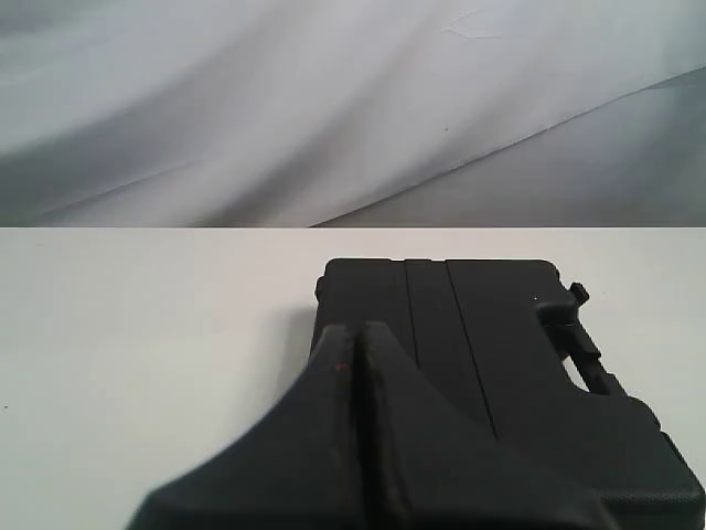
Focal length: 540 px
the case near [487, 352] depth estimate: 35.8 centimetres.
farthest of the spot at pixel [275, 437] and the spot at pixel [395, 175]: The spot at pixel [395, 175].
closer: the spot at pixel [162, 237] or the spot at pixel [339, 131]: The spot at pixel [162, 237].
